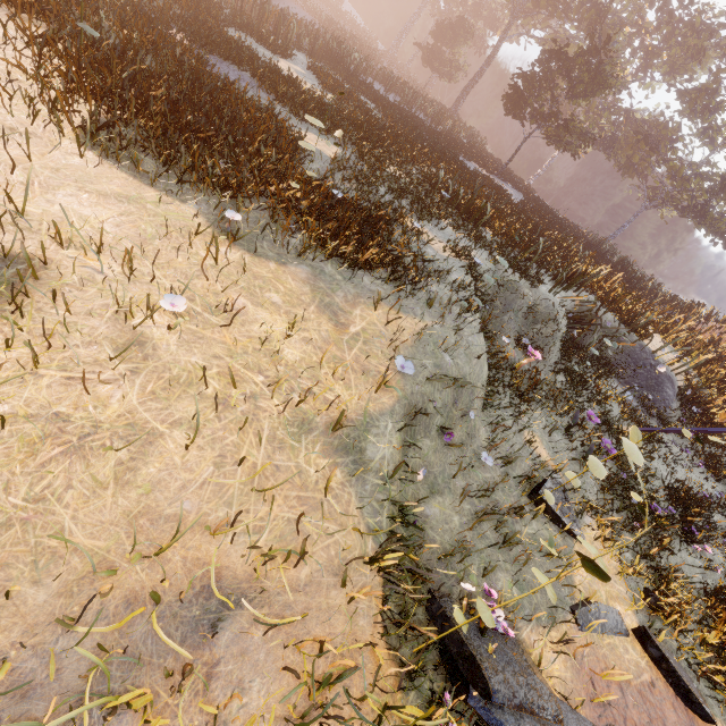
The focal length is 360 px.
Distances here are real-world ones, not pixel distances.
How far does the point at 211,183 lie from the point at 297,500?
183 inches

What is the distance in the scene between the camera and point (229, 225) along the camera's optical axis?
4469 mm

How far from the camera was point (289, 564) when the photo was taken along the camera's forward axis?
2.59m

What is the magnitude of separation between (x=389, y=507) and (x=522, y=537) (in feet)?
8.70

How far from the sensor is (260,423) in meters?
3.11

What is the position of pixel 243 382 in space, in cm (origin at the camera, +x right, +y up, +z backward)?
(-108, -18, -329)

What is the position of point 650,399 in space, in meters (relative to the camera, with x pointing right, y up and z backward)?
(9.83, -1.26, -12.41)

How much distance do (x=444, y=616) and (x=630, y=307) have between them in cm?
1799

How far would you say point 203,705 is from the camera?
194 cm

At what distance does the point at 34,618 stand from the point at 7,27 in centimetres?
748

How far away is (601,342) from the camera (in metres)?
13.5

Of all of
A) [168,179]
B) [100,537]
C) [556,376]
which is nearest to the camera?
[100,537]

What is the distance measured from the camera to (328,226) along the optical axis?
546cm

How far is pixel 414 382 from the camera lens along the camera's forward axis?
15.0 feet

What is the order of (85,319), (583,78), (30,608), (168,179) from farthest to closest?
(583,78) → (168,179) → (85,319) → (30,608)

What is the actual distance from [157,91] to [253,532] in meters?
6.58

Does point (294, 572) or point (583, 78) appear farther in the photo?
point (583, 78)

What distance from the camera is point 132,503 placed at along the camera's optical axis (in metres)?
2.35

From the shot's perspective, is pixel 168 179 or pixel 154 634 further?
pixel 168 179

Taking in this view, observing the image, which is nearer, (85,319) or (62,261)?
(85,319)

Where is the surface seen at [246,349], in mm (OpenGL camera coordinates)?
(-1134, 127, -3541)

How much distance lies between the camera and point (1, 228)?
115 inches

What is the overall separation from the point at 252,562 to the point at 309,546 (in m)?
0.45
